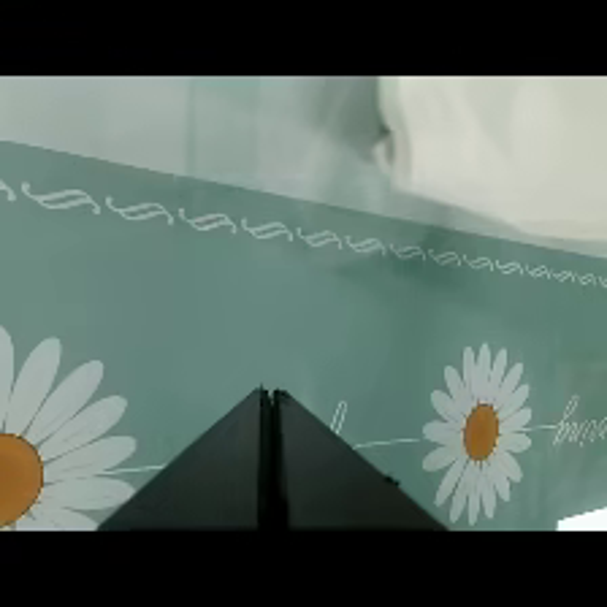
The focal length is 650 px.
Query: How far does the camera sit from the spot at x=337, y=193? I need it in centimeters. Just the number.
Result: 35.8
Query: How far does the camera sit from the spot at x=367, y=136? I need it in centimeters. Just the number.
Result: 36.9
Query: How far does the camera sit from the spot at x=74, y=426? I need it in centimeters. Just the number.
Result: 27.4
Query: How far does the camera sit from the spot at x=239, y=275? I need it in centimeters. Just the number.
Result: 32.2
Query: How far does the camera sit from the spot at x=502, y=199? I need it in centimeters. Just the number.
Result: 44.3
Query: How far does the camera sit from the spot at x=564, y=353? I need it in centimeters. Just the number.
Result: 49.4
